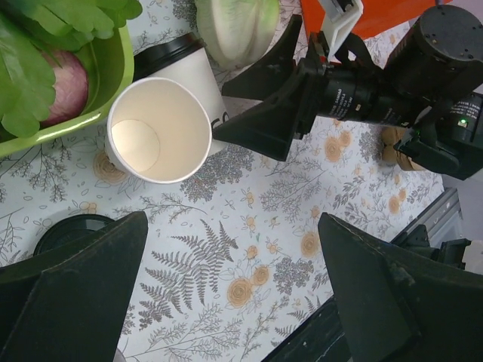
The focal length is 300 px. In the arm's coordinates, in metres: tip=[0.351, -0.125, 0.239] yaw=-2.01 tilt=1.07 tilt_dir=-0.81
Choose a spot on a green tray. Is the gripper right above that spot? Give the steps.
Green tray: at (108, 59)
Going straight down, the gripper lands at: (126, 212)
Error right in the image ≈ -0.036 m
Error up in the image ≈ 0.144 m
Image right, in the arm's axes = (cos(yaw), sin(yaw)) = (cos(-2.01), sin(-2.01)) = (-0.425, -0.905)
Image up, in the arm's axes = (-sin(yaw), cos(yaw)) = (0.905, -0.425)
Move = error right × image right + error up × image up = -0.036 × (-0.425, -0.905) + 0.144 × (0.905, -0.425) = (0.146, -0.029) m
Target = tip + move = (0.351, -0.125) + (0.146, -0.029) = (0.497, -0.154) m
Distance to move = √(0.146² + (-0.029)²) = 0.149 m
Lined up (within 0.02 m)? 0.149 ≥ 0.02, so no
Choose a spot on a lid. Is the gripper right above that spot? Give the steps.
Lid: at (155, 58)
Going straight down, the gripper lands at: (126, 212)
Error right in the image ≈ 0.000 m
Error up in the image ≈ 0.144 m
Image right, in the arm's axes = (cos(yaw), sin(yaw)) = (cos(-2.01), sin(-2.01)) = (-0.425, -0.905)
Image up, in the arm's axes = (-sin(yaw), cos(yaw)) = (0.905, -0.425)
Move = error right × image right + error up × image up = 0.000 × (-0.425, -0.905) + 0.144 × (0.905, -0.425) = (0.130, -0.061) m
Target = tip + move = (0.351, -0.125) + (0.130, -0.061) = (0.481, -0.186) m
Distance to move = √(0.130² + (-0.061)²) = 0.144 m
Lined up (within 0.02 m)? 0.144 ≥ 0.02, so no
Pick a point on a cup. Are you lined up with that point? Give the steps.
Cup: at (158, 136)
Going straight down, the gripper lands at: (126, 212)
Error right in the image ≈ 0.028 m
Error up in the image ≈ 0.086 m
Image right, in the arm's axes = (cos(yaw), sin(yaw)) = (cos(-2.01), sin(-2.01)) = (-0.425, -0.905)
Image up, in the arm's axes = (-sin(yaw), cos(yaw)) = (0.905, -0.425)
Move = error right × image right + error up × image up = 0.028 × (-0.425, -0.905) + 0.086 × (0.905, -0.425) = (0.066, -0.062) m
Target = tip + move = (0.351, -0.125) + (0.066, -0.062) = (0.417, -0.187) m
Distance to move = √(0.066² + (-0.062)²) = 0.091 m
Lined up (within 0.02 m)? 0.091 ≥ 0.02, so no
